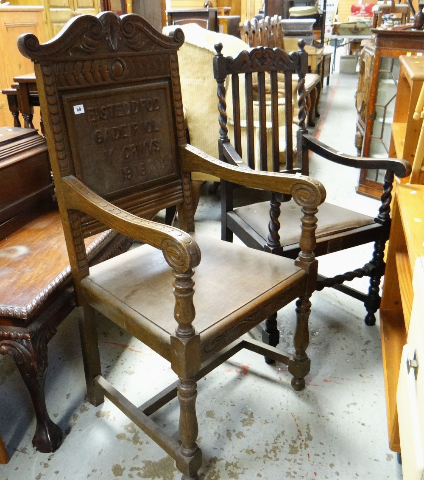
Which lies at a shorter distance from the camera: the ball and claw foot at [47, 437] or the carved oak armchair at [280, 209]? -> The ball and claw foot, it seems.
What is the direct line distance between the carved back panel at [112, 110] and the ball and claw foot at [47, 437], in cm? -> Around 91.0cm, point to point.
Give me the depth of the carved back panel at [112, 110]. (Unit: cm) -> Somewhere near 183.7cm.
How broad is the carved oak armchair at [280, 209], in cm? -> Maybe 60.6cm.
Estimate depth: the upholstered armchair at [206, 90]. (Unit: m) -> It's 3.004m away.
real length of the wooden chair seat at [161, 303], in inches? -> Around 22.7in long.
